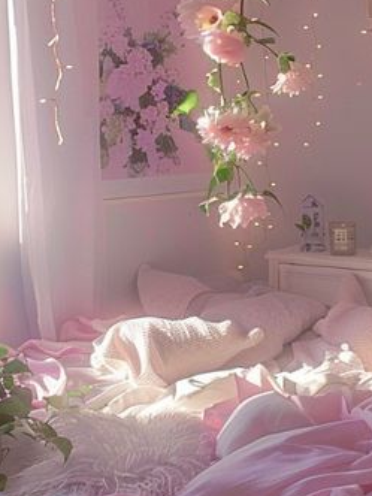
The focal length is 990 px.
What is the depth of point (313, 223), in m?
3.81
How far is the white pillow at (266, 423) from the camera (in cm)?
199.6
